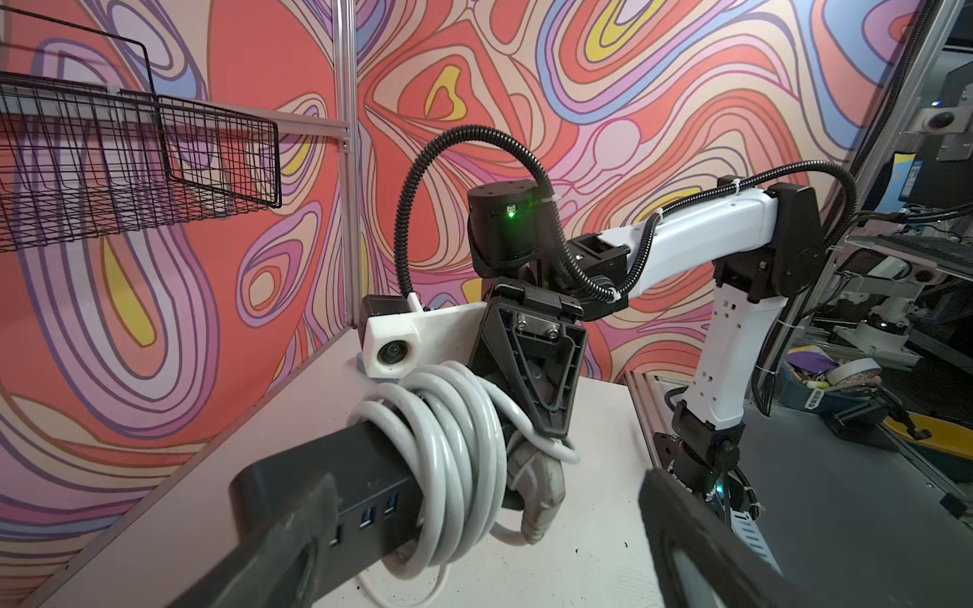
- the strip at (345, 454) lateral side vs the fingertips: left
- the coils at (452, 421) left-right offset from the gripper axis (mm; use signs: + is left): 15
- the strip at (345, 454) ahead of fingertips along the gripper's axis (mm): 28
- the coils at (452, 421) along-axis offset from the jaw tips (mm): 39
